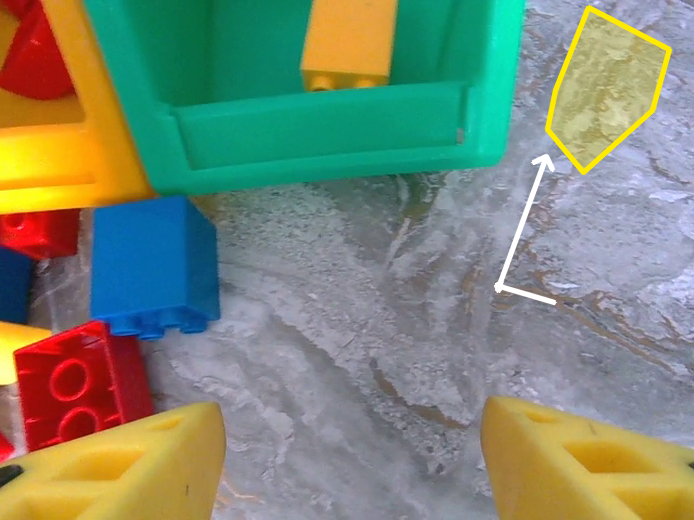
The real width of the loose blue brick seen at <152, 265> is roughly 4.2 centimetres.
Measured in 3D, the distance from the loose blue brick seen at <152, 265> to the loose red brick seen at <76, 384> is 4.8 centimetres.
